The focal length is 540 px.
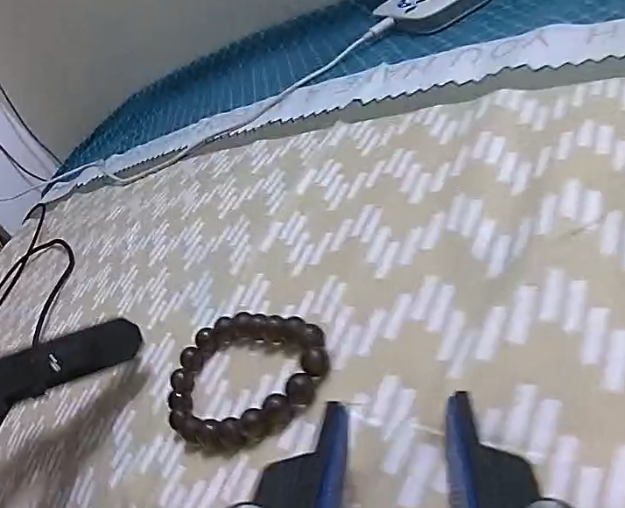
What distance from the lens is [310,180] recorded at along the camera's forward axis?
248mm

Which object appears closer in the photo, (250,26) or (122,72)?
(250,26)

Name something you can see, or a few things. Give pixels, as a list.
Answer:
- bead bracelet (248, 384)

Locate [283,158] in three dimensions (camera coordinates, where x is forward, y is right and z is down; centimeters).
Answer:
(28.6, -1.6, -5.1)

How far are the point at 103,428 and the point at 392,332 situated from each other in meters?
0.138

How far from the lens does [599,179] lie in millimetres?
144

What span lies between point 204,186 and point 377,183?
0.147 m

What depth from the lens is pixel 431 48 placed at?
0.290 meters

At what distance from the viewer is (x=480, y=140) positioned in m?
0.192

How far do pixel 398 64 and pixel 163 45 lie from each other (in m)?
0.353

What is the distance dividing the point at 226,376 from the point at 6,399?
0.078 meters

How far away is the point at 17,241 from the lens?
587 mm

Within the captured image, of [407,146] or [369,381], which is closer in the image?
[369,381]

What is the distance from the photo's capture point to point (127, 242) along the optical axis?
34.1 cm

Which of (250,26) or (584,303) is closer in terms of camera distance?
(584,303)

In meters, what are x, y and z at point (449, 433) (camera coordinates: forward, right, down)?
(0.109, 0.029, 0.039)

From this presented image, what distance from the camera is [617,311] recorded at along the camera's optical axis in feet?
0.367

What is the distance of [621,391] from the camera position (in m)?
0.099
